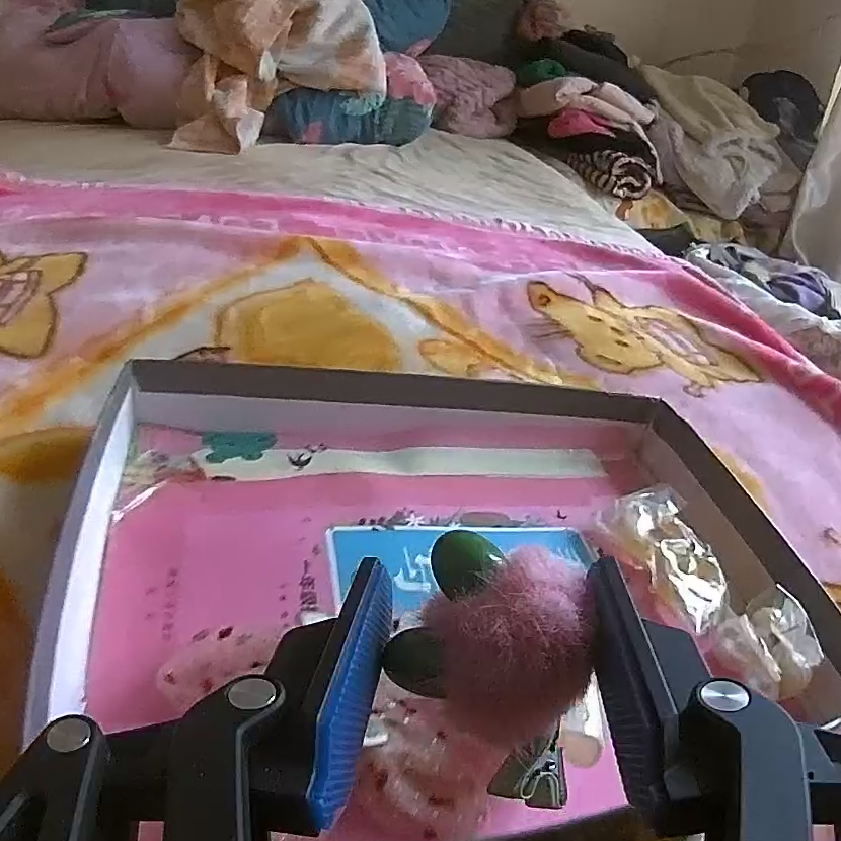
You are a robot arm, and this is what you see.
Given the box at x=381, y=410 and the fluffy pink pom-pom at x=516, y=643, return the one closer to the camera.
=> fluffy pink pom-pom
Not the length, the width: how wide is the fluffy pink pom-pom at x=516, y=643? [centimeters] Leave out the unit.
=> 2.6
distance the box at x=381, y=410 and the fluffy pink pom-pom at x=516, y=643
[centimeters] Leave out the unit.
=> 23.1
